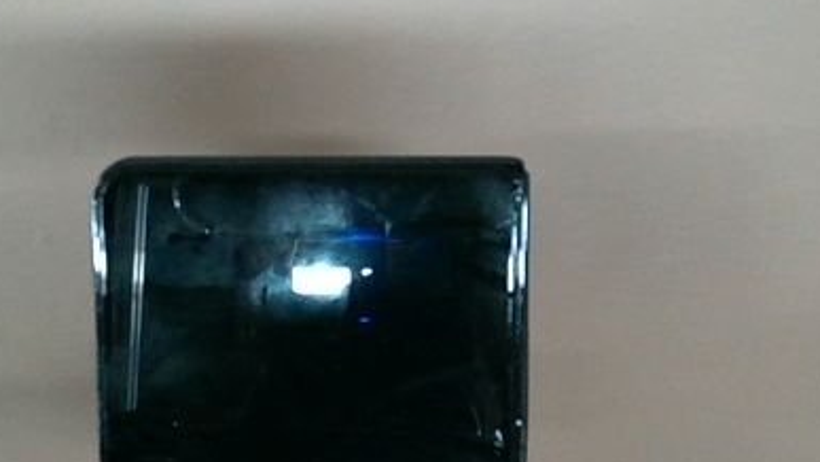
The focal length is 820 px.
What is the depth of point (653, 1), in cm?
21.6
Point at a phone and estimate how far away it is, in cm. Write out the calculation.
Pixel: (312, 321)
Endpoints: (102, 452), (524, 452)
Size in the image = 524 - 102 = 422 px
Physical size ~ 7.0 cm
Depth = focal length * physical size / size in the image = 820 * 7.0 / 422 = 13.6 cm
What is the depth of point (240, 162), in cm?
13.1
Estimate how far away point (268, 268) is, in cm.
13.1
